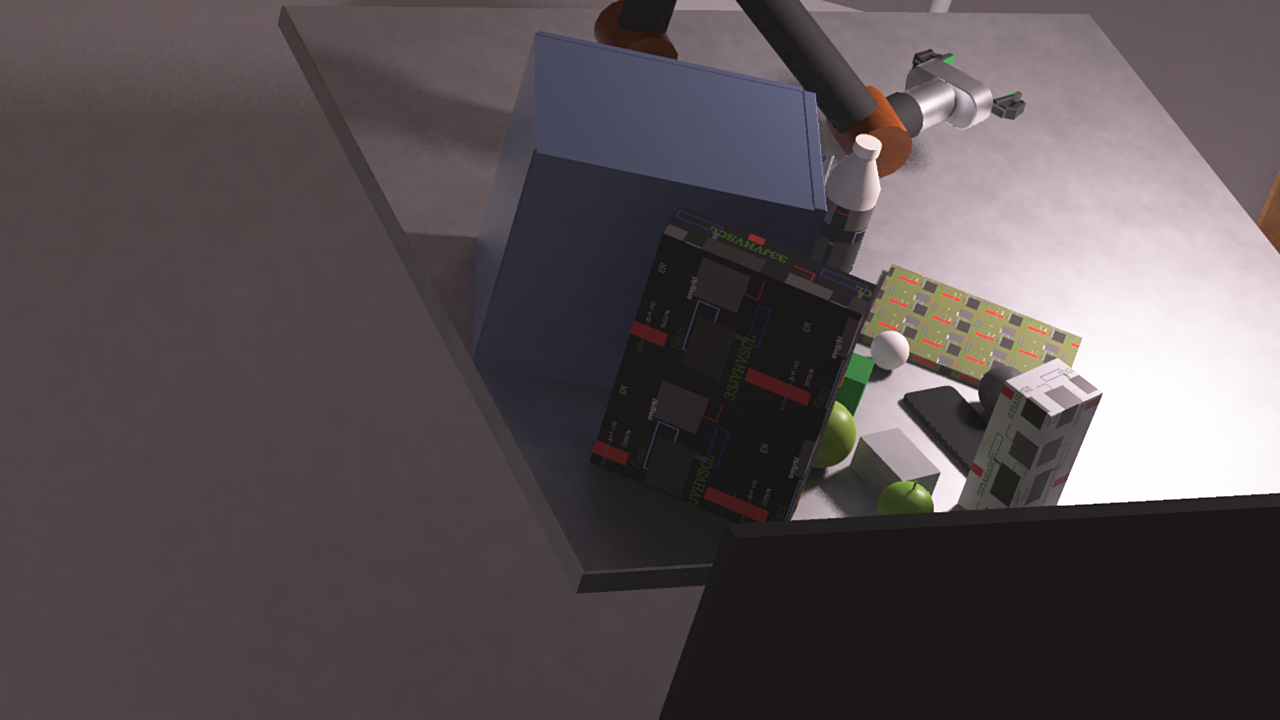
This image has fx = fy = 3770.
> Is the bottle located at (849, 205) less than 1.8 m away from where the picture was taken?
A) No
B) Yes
A
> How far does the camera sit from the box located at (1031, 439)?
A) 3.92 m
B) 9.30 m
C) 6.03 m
A
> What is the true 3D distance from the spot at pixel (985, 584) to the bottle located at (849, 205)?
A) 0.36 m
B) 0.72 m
B
